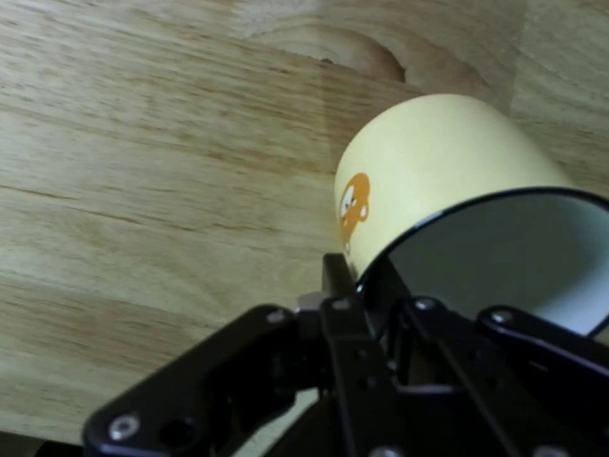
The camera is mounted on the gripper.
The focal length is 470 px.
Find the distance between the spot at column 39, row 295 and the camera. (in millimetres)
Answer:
257mm, roughly.
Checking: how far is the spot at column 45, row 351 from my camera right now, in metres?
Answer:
Estimated at 0.274m.
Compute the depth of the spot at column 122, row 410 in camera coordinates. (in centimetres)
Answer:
Roughly 8.6cm.
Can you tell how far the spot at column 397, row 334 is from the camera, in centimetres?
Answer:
About 13.7cm.
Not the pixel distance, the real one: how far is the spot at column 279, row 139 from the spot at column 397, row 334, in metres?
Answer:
About 0.125m apart.
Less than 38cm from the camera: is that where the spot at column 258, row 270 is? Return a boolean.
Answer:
true
